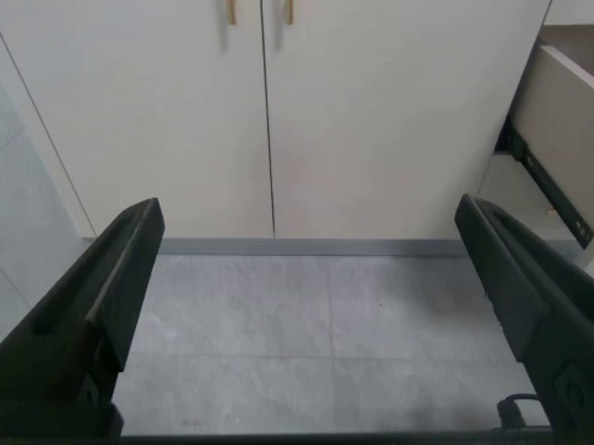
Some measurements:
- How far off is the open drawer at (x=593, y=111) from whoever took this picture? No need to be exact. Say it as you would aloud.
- fifty-five centimetres
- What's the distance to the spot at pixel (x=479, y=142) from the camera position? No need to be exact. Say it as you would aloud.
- seventy-seven centimetres
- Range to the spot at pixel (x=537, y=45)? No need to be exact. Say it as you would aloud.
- sixty-five centimetres
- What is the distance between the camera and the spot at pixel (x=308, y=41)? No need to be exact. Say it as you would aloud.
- sixty-four centimetres
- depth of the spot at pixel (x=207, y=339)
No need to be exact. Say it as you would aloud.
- eighty-eight centimetres
